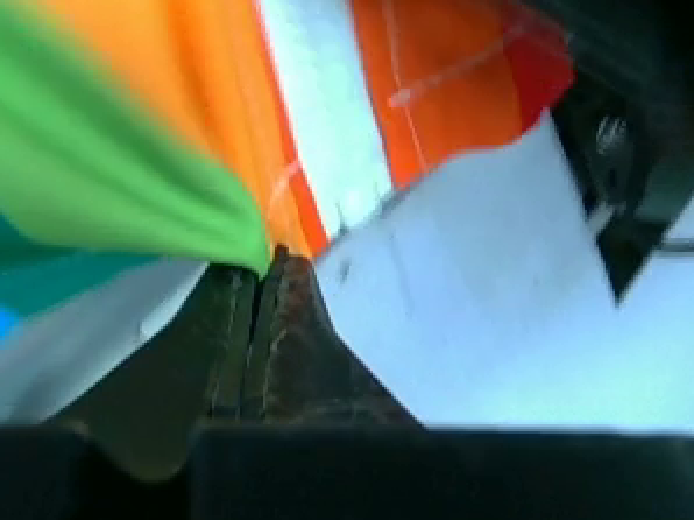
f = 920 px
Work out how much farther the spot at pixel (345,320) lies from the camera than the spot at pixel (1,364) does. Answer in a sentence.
Seen from the camera, the spot at pixel (345,320) lies further off than the spot at pixel (1,364) by about 81 millimeters.
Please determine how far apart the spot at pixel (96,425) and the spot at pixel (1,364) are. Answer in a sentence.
The vector from the spot at pixel (96,425) to the spot at pixel (1,364) has a length of 165 millimeters.
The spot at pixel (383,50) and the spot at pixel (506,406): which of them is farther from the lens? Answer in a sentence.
Depth comparison of the spot at pixel (383,50) and the spot at pixel (506,406): the farther is the spot at pixel (506,406).
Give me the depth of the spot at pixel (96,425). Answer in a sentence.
The camera sees the spot at pixel (96,425) at a depth of 79 millimeters.
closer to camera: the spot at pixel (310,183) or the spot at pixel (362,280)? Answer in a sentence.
Of the spot at pixel (310,183) and the spot at pixel (362,280), the shallower in depth is the spot at pixel (310,183).
